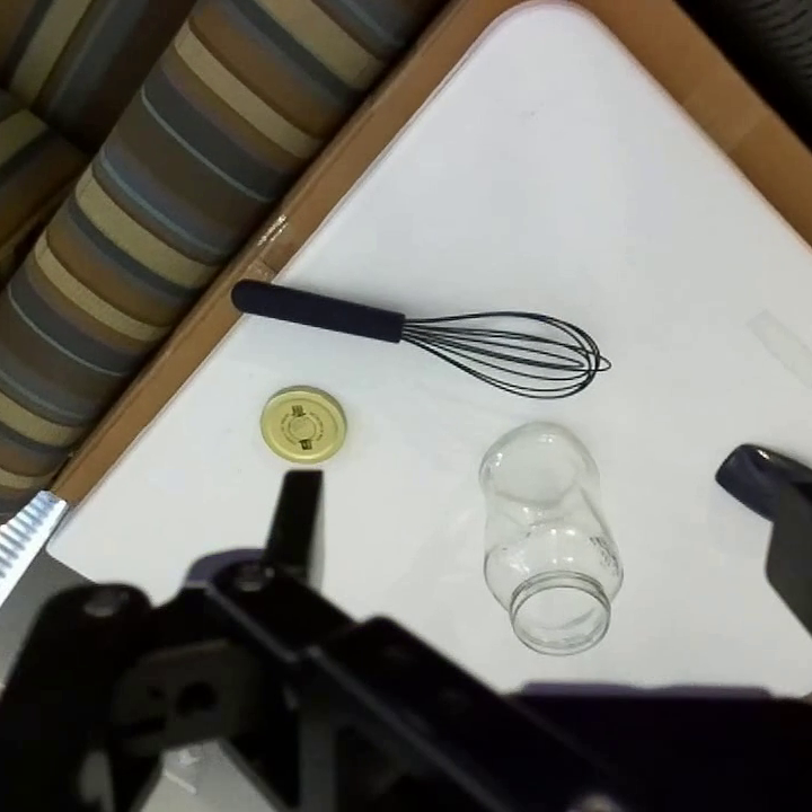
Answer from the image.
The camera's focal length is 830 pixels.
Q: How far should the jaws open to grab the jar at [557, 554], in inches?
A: 3.3in wide.
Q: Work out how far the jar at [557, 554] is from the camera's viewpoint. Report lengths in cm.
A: I'd say 50.6cm.
